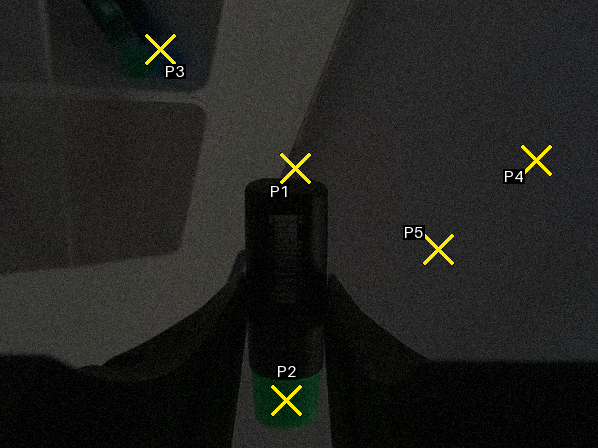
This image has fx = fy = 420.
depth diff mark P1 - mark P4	0.20 m.
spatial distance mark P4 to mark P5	0.15 m.
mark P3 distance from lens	0.15 m.
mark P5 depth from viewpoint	0.51 m.
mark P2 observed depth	0.14 m.
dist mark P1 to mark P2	0.48 m.
